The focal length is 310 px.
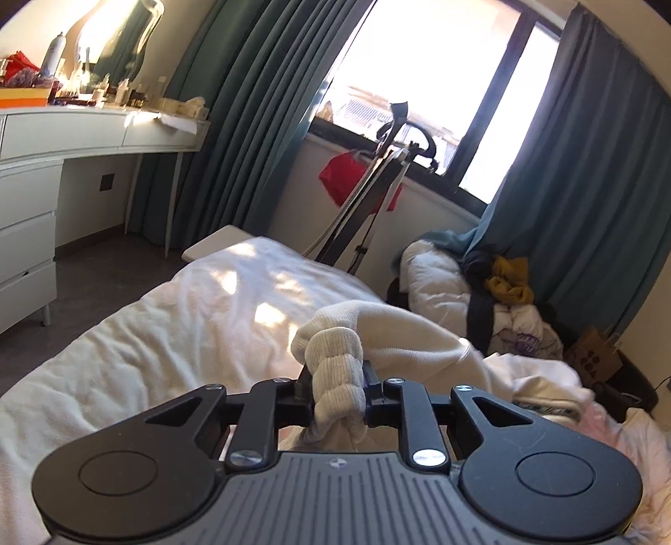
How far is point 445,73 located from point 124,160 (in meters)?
1.847

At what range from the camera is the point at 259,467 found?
0.199 ft

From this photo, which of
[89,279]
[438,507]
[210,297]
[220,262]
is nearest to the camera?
[438,507]

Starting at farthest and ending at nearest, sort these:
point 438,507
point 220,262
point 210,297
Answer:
point 220,262, point 210,297, point 438,507

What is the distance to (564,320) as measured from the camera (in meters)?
1.548

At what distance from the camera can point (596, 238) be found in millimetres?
1317

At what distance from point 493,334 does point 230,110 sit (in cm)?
164.3

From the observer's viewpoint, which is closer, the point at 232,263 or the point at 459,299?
the point at 232,263

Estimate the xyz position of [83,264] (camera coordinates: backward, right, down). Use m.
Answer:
(-1.172, -1.285, -0.132)

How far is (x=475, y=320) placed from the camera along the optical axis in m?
1.059

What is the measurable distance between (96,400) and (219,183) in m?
1.583

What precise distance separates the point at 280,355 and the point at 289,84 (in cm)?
149.8

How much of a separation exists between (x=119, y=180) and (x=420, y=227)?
1676 mm

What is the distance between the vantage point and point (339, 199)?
4.409ft

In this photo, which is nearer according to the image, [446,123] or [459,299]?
[459,299]

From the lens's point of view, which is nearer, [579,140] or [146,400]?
[146,400]

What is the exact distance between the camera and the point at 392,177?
0.780 m

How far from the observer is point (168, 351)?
10.08 inches

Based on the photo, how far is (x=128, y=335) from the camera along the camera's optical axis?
251 mm

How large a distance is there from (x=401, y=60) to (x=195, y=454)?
190.6 cm

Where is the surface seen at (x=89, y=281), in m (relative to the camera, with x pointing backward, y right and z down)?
(-1.111, -1.164, -0.042)

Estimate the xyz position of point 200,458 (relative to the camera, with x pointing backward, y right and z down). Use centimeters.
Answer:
(-5.9, -3.2, 3.9)

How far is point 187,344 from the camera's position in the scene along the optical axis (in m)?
0.274
